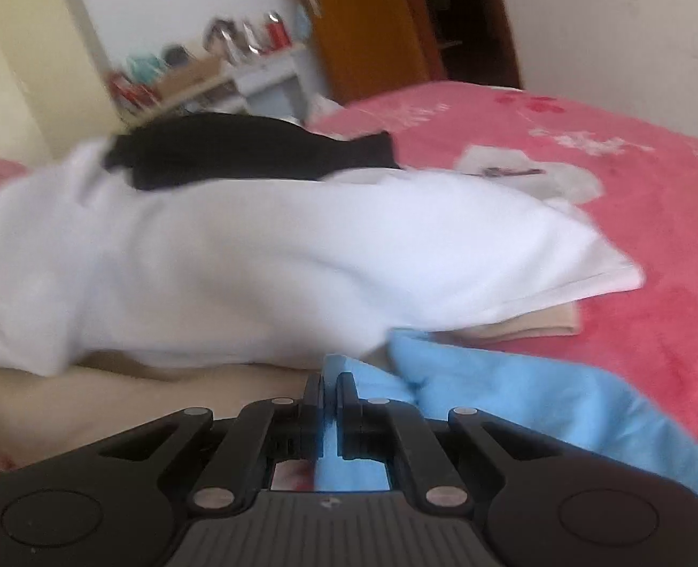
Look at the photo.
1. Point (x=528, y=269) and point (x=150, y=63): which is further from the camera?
Point (x=150, y=63)
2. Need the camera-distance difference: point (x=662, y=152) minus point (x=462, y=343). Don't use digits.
Eleven centimetres
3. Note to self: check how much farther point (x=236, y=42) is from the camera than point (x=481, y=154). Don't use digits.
One hundred seven centimetres
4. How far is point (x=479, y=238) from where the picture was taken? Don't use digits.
Twenty-six centimetres
